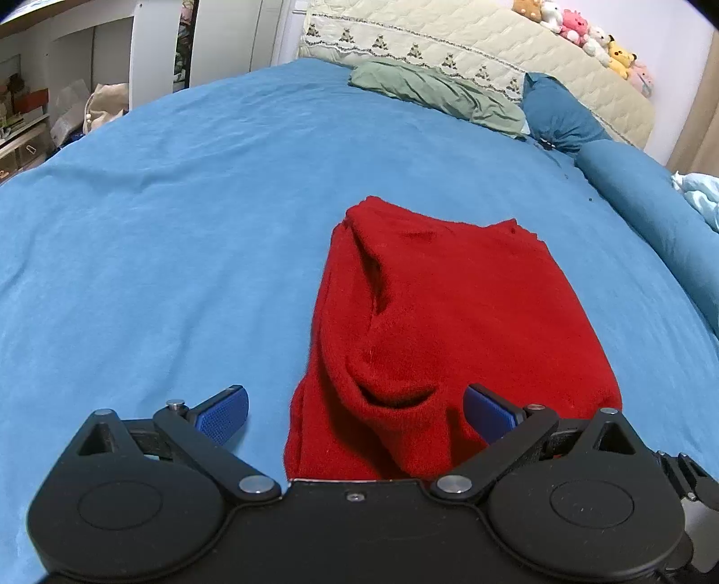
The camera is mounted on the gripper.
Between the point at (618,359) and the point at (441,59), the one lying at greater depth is the point at (441,59).
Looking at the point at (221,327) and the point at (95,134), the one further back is the point at (95,134).
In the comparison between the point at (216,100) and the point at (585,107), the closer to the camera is the point at (216,100).
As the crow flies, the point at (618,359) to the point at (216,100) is 74.5 cm.
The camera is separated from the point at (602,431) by 7.4 cm.
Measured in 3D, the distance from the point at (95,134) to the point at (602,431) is 58.2 cm.
